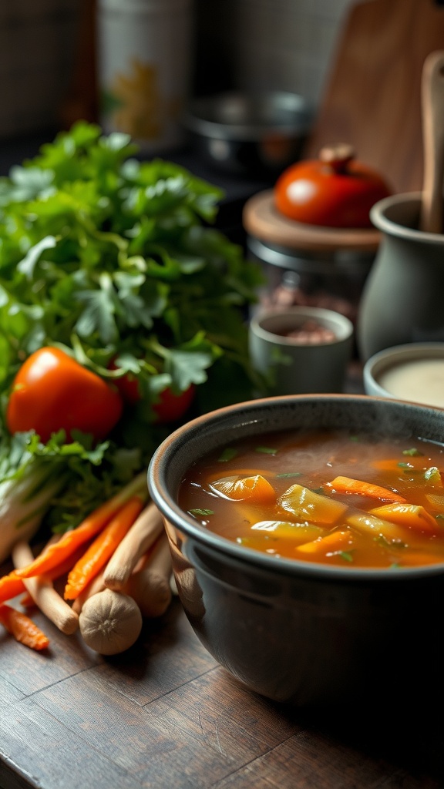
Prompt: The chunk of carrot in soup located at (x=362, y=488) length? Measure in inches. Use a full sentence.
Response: A ruler laid along the chunk of carrot in soup located at (x=362, y=488) would read about 1.8 in.

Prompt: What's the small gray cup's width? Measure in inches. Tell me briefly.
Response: The small gray cup has a width of 2.9 in.

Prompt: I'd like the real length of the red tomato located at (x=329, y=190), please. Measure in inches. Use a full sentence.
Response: Lengthwise, the red tomato located at (x=329, y=190) comes in at around 3.5 in.

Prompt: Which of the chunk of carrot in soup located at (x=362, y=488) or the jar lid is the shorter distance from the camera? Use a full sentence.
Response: Weighing the chunk of carrot in soup located at (x=362, y=488) against the jar lid for camera distance, the nearer is the chunk of carrot in soup.

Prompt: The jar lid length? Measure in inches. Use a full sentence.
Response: In real life, the jar lid is about 4.2 in long.

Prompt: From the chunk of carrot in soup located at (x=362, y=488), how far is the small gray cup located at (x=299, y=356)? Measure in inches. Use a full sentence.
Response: Between the chunk of carrot in soup located at (x=362, y=488) and the small gray cup located at (x=299, y=356), the distance is 8.6 in.

